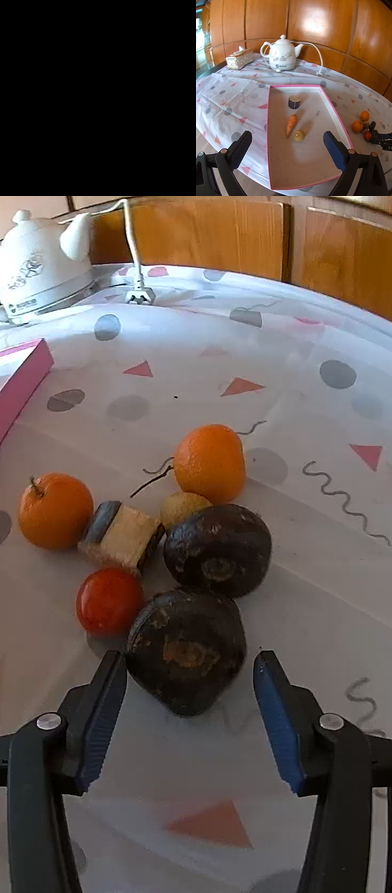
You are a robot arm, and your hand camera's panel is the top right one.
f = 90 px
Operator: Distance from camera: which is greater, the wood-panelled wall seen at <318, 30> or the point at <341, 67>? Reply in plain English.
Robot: As for the wood-panelled wall seen at <318, 30> and the point at <341, 67>, the farther away is the point at <341, 67>.
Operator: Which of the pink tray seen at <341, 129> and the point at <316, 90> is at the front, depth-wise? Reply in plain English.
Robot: Between the pink tray seen at <341, 129> and the point at <316, 90>, the lens is nearest to the pink tray seen at <341, 129>.
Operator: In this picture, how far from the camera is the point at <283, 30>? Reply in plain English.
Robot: The distance between the lens and the point at <283, 30> is 48.3 cm.
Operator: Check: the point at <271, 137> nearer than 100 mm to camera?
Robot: No.
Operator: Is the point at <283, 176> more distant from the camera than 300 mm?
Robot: No.
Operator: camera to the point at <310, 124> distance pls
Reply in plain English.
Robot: The distance between the lens and the point at <310, 124> is 24.2 cm.
